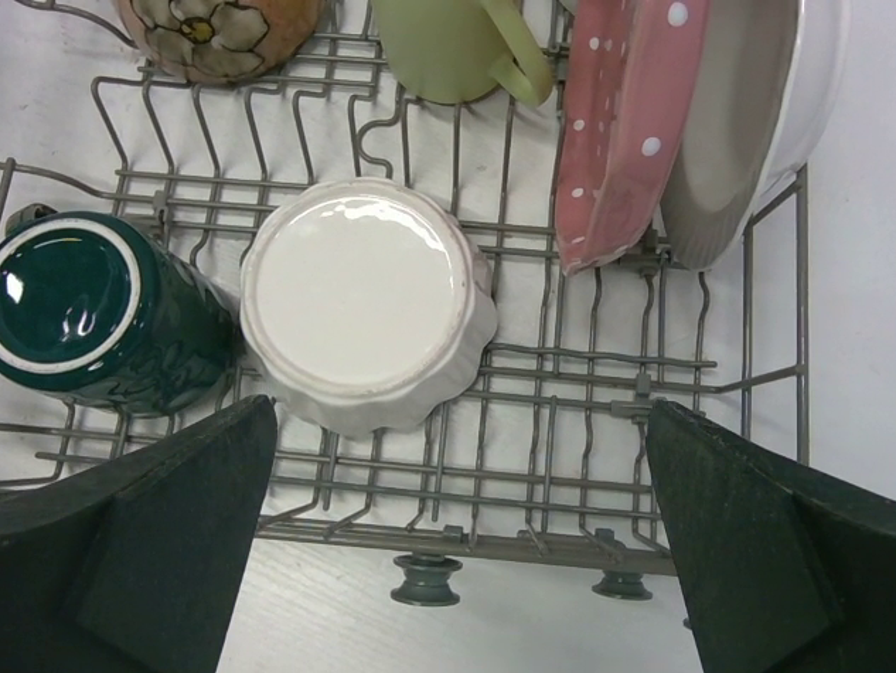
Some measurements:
Along the image's horizontal axis, which side of the dark green mug do the jaws fall on?
1: left 2: right
2
The rack seen at 542,482 to the right of the gripper?
1: Yes 2: No
1
Which way, left or right, should the upturned white bowl seen at 364,299 be dragged across the image to reach the rack seen at 542,482?
1: right 2: left
1
